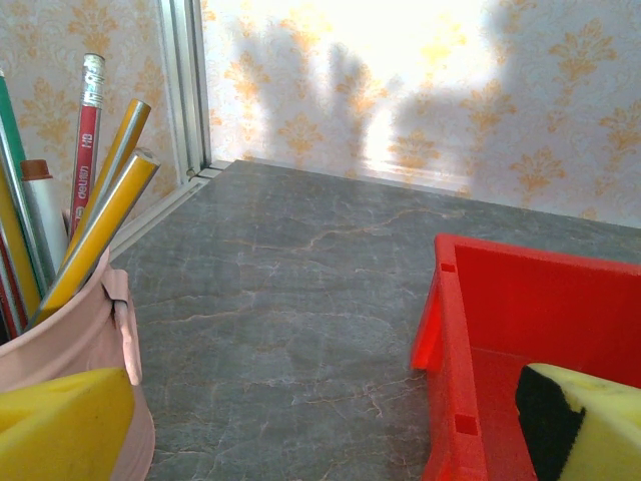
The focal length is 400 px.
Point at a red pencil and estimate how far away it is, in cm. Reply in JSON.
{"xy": [85, 150], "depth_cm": 14.7}
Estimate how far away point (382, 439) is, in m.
0.207
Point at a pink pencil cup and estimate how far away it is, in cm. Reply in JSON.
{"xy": [60, 336], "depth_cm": 11.7}
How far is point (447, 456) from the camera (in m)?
0.134
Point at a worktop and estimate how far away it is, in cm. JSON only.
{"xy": [300, 301], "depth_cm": 29.4}
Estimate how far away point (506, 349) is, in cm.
25.7
